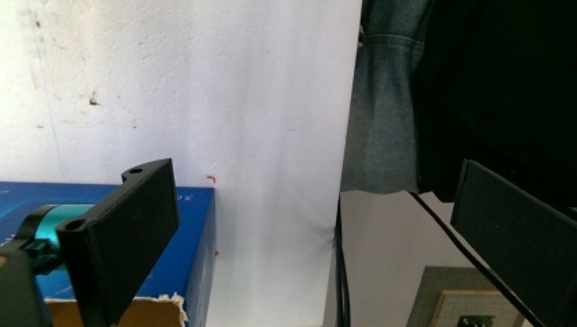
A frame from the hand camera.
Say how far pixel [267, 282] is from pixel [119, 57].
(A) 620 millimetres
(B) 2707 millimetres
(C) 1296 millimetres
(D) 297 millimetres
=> D
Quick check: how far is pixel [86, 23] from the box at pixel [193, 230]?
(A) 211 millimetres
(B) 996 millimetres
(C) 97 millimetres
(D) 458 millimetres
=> A
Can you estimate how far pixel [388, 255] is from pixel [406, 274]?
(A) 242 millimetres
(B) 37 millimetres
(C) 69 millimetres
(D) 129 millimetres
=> D
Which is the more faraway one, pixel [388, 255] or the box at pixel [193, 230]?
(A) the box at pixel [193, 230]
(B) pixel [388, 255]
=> B
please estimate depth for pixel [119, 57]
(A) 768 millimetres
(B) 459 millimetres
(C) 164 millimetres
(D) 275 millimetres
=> D
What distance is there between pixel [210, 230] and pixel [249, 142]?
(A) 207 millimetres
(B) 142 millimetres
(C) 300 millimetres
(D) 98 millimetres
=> D
